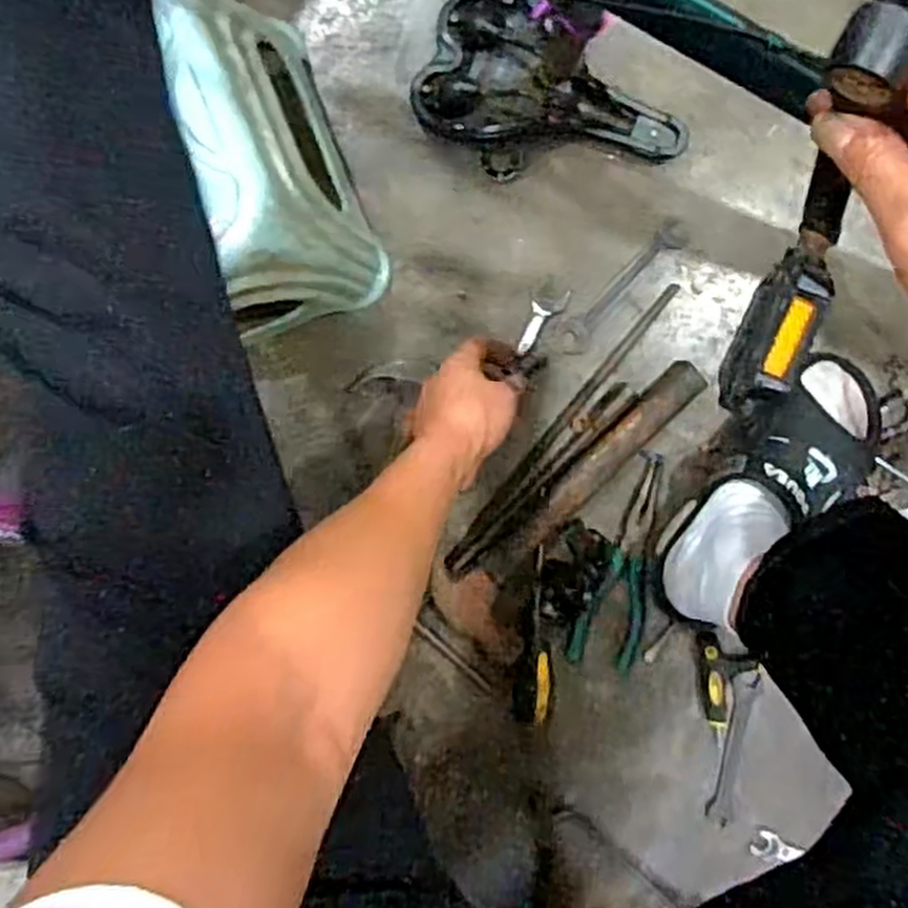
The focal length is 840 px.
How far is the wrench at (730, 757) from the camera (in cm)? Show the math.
Opposite edges: (748, 667), (718, 826)
True span across the view ≈ 15.1 cm
Apparent span = √((748 − 718)² + (826 − 667)²) = 162 px
Depth = focal length × true span ÷ apparent span = 840 × 15.1 ÷ 162 = 78.3 cm
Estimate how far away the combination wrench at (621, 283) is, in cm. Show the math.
Opposite edges: (567, 338), (681, 225)
True span across the view ≈ 14.9 cm
Apparent span = √((681 − 567)² + (338 − 225)²) = 161 px
Depth = focal length × true span ÷ apparent span = 840 × 14.9 ÷ 161 = 77.7 cm
